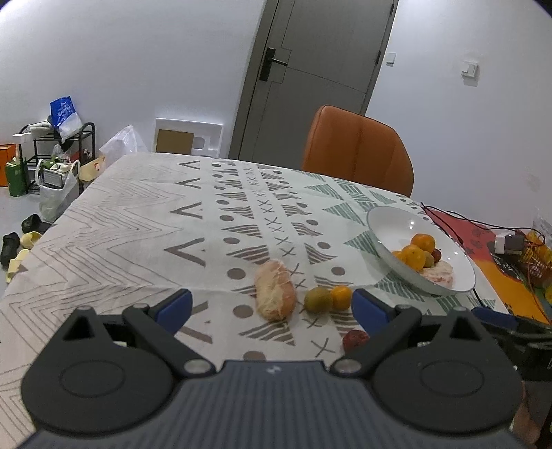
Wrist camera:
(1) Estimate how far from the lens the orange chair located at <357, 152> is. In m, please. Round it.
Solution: The orange chair located at <357, 152> sits about 0.84 meters away.
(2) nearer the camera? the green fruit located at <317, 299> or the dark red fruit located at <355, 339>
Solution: The dark red fruit, it seems.
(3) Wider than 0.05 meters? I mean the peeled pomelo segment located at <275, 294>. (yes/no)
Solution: no
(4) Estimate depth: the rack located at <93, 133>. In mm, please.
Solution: 1342 millimeters.
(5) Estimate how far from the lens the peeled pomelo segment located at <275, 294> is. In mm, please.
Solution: Roughly 227 millimeters.
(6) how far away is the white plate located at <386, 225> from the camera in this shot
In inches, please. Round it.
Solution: It's about 16 inches away.
